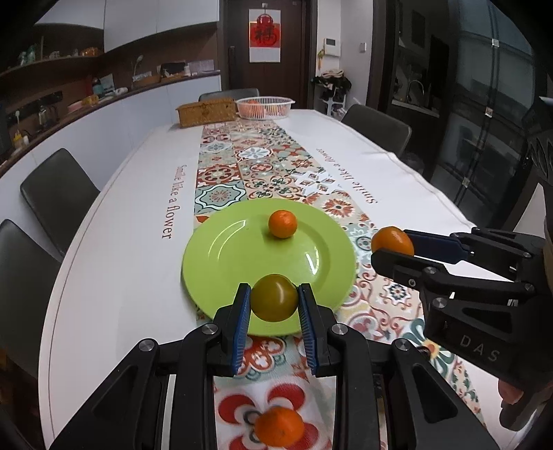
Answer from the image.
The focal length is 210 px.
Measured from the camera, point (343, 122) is 813 mm away.
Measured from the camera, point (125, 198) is 402 mm away.
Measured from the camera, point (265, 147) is 565 mm away.
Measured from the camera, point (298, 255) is 280 mm away.
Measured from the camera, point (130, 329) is 197 mm away.
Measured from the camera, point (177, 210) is 361 mm away.
